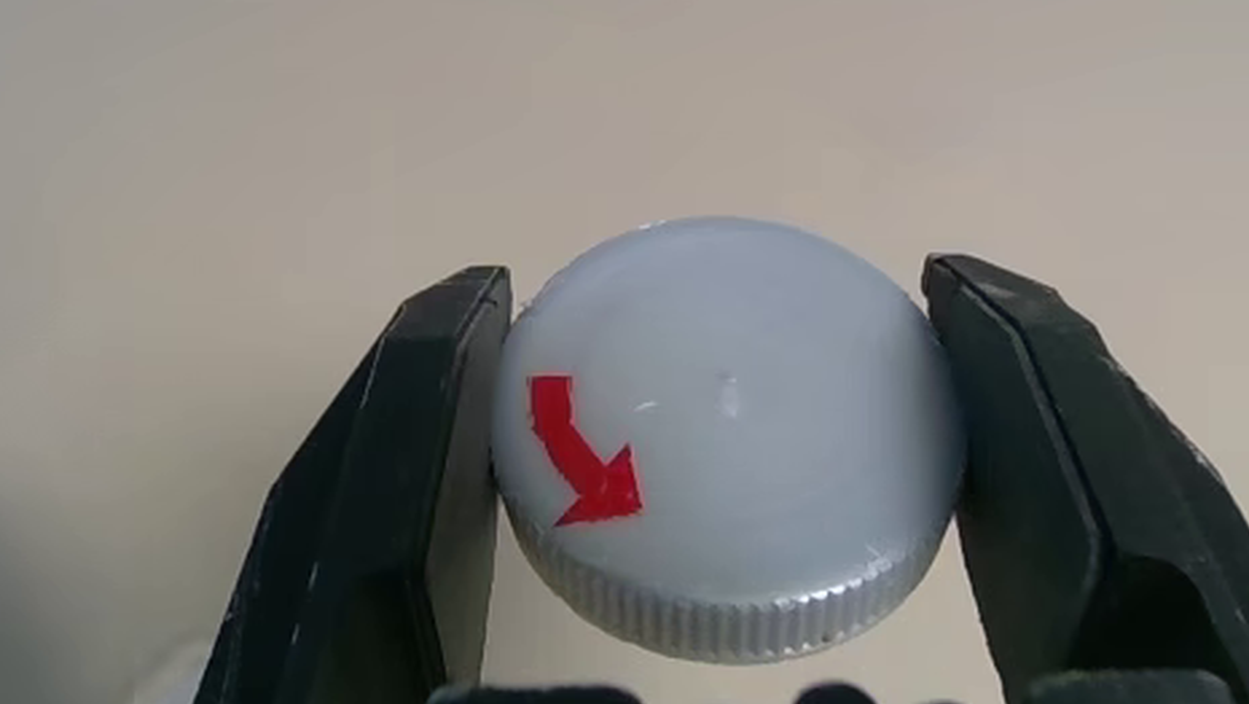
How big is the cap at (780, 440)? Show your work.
Real size ≈ 4.8 cm
Edge pixels: (492, 440), (962, 440)
Size in pixels = 962 − 492 = 470 px
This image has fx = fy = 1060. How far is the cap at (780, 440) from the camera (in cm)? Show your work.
Distance = focal length × real size ÷ size in pixels = 1060 × 4.8 ÷ 470 = 10.8 cm
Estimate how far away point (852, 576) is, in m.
0.10
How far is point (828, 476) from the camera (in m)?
0.10
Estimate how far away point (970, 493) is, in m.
0.11
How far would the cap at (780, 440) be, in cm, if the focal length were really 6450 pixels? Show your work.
Distance = focal length × real size ÷ size in pixels = 6450 × 4.8 ÷ 470 = 65.9 cm
